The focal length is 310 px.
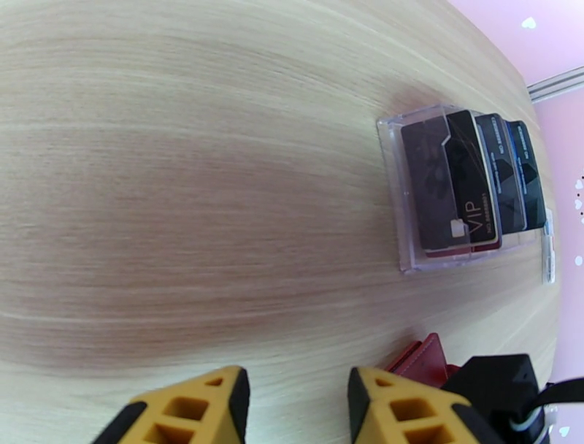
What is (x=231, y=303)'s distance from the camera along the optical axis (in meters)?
0.139

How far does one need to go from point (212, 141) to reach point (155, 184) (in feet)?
0.117

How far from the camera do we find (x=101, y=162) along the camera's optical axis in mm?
116

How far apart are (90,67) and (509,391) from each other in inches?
9.18

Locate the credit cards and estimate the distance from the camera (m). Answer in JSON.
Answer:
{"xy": [475, 182], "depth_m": 0.166}

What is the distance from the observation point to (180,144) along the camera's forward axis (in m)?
0.135

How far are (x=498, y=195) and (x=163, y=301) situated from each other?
21.1cm

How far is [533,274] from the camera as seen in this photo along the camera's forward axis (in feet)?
1.104

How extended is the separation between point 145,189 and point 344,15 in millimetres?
206

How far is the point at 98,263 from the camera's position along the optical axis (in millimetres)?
112

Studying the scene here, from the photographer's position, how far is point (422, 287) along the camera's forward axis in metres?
0.203

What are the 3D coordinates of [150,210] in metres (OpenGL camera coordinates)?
(-0.065, 0.008, -0.126)

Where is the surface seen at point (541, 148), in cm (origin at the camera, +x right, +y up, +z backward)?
(50.5, 16.3, -45.0)

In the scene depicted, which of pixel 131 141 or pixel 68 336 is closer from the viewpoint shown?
pixel 68 336

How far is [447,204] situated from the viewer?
0.174m

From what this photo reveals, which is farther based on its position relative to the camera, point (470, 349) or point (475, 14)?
point (475, 14)

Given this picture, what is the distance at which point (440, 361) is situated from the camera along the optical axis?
0.188 m

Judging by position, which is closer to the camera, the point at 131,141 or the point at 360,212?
the point at 131,141
